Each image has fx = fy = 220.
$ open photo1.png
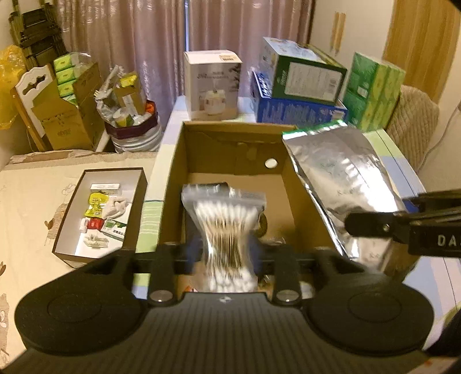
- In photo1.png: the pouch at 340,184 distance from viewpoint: 0.169 m
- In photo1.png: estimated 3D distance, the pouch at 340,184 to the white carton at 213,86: 0.449 m
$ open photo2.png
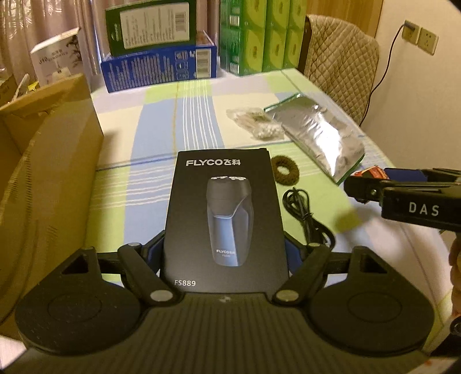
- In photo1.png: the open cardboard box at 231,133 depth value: 0.385 m
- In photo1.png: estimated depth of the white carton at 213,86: 0.519 m
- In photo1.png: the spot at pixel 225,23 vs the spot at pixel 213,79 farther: the spot at pixel 225,23
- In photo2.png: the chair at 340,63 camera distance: 0.639 m
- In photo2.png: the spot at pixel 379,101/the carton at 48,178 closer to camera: the carton at 48,178
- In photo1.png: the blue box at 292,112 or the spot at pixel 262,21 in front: the blue box at 292,112
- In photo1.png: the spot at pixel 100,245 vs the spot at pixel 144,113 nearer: the spot at pixel 100,245
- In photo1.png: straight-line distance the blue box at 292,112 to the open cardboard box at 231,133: 0.279 m
